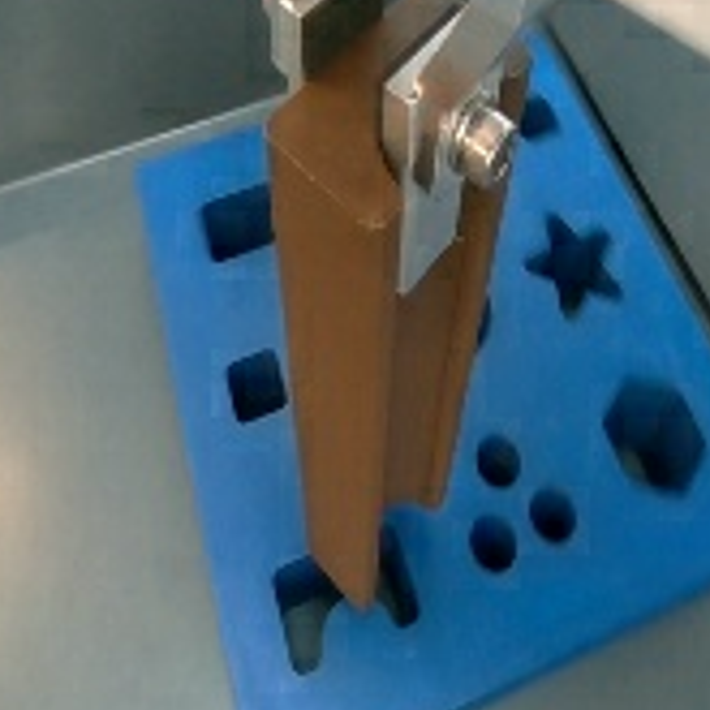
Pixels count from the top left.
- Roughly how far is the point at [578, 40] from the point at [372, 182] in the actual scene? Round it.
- roughly 36cm
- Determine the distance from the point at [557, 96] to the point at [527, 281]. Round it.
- roughly 10cm
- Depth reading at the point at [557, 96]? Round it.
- roughly 36cm
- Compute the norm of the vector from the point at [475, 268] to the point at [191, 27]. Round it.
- roughly 28cm
